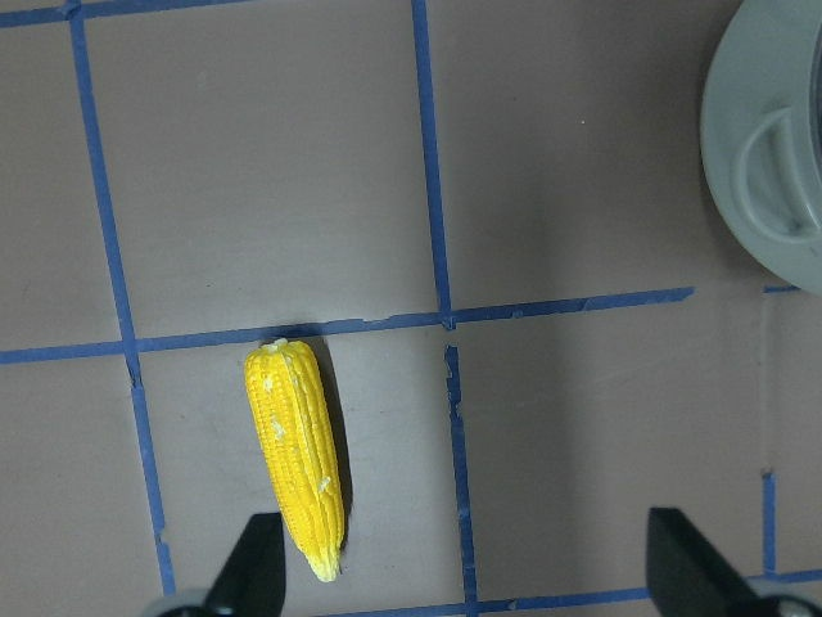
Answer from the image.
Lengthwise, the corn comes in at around 7.3 in.
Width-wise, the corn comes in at 1.8 in.
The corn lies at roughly 16.0 in from the camera.
